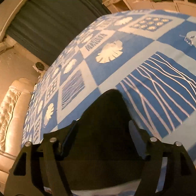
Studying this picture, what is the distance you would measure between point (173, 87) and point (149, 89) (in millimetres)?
52

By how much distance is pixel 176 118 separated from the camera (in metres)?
0.107

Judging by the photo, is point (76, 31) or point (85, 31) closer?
point (85, 31)

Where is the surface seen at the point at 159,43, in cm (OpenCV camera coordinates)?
(16.8, -15.2, 18.4)

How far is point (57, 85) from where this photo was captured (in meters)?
0.564

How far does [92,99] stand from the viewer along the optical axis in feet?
0.864

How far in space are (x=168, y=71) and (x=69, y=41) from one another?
119.63 inches

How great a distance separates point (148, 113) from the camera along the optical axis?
0.146m

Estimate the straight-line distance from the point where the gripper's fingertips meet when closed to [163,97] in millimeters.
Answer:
115

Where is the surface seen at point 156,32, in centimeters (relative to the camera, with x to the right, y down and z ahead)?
(19.1, -22.2, 20.6)

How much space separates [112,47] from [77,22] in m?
2.796

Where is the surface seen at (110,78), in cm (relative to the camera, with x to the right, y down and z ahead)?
(3.5, -5.2, 25.1)

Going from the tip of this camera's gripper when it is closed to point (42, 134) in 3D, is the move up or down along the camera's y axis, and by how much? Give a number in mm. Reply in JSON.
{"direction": "down", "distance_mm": 159}

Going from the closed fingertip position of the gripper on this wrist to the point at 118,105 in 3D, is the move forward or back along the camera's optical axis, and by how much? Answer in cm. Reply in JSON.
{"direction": "forward", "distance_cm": 4.9}

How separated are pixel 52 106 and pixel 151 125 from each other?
47.1 cm

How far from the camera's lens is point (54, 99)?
0.486 metres

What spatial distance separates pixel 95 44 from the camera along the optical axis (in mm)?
464

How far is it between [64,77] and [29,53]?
305.9 centimetres

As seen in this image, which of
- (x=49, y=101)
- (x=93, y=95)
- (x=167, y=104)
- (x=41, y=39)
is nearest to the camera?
(x=167, y=104)

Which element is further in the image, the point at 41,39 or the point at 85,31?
the point at 41,39

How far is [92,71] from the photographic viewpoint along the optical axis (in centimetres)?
33.3

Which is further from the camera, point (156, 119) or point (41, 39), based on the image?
point (41, 39)

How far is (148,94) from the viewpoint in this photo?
6.30 inches

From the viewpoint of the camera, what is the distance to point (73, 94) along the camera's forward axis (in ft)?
1.173

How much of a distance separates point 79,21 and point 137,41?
287.2cm

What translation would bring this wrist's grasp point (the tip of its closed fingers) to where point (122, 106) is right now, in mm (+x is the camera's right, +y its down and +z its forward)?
(38, -20, 48)

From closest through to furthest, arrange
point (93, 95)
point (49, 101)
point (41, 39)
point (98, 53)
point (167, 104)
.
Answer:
point (167, 104), point (93, 95), point (98, 53), point (49, 101), point (41, 39)
